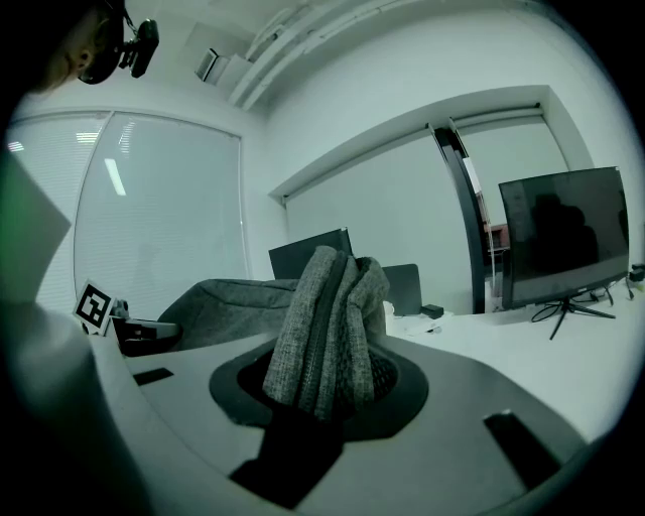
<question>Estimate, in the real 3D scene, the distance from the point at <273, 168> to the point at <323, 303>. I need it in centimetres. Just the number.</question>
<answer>149.6</answer>
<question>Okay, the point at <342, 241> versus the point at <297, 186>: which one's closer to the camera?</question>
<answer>point at <342, 241></answer>
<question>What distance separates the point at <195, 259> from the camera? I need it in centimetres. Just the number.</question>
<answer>83.0</answer>
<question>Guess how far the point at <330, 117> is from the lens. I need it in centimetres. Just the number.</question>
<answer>84.5</answer>
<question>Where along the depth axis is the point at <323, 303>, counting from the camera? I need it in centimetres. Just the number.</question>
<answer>8.6</answer>
